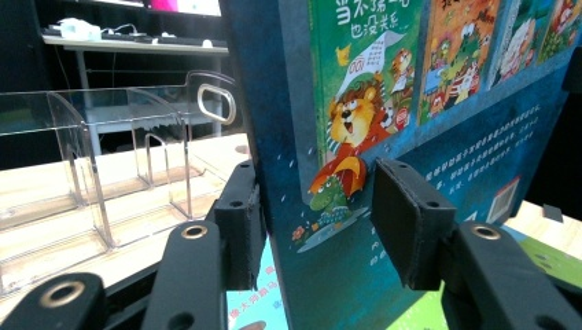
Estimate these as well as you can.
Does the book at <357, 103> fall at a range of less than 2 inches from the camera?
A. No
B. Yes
A
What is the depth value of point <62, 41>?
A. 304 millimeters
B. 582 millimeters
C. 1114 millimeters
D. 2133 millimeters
C
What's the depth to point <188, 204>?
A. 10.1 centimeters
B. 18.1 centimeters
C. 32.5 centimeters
C
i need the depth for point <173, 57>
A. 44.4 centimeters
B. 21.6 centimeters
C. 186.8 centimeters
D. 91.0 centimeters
C
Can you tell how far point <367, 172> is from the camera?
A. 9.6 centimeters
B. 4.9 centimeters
A
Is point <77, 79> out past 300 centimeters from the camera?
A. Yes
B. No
B
